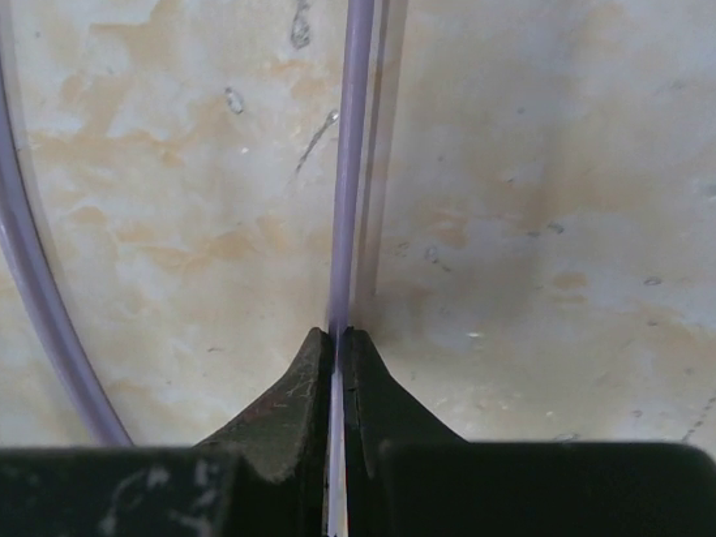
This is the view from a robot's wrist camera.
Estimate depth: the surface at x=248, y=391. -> around 0.181 m
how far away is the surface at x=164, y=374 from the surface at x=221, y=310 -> around 0.044 m
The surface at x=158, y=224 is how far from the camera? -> around 0.160 m
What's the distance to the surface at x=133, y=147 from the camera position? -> around 0.150 m
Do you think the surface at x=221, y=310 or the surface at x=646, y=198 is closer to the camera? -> the surface at x=646, y=198
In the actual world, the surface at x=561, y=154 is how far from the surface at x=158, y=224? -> around 0.110 m
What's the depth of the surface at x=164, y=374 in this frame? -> around 0.194 m
